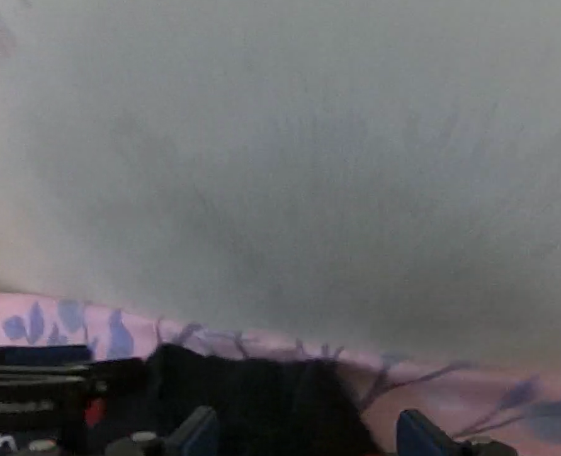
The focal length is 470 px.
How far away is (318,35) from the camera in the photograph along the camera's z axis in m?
0.136

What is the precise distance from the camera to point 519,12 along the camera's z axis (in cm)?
10.1

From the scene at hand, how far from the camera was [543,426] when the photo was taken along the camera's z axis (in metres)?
0.148

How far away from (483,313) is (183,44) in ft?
0.516

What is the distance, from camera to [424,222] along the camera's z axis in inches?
6.50

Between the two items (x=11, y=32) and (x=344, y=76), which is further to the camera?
(x=11, y=32)

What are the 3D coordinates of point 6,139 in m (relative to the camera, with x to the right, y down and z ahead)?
(-0.175, -0.063, 0.262)

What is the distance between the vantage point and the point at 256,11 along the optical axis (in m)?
0.138

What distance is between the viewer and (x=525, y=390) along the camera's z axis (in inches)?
6.35

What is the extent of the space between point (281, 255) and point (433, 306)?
0.238 ft

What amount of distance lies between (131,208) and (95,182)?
0.088 feet

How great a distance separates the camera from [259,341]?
0.243 meters

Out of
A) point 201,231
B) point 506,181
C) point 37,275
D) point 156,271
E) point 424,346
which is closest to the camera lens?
point 506,181

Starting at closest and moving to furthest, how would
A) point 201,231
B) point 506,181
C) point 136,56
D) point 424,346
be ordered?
point 506,181 < point 136,56 < point 424,346 < point 201,231

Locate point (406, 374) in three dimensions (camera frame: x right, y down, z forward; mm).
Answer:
(55, 63, 194)

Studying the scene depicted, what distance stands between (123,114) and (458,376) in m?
0.186

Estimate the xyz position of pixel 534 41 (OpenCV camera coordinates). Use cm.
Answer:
(6.5, -5.2, 10.4)

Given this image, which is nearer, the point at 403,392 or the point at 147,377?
the point at 403,392

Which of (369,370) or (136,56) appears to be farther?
(369,370)

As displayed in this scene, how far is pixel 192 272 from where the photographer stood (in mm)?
258

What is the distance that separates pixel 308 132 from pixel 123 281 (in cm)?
19.3

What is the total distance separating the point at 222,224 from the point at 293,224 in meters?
0.040

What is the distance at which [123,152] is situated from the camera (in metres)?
0.219
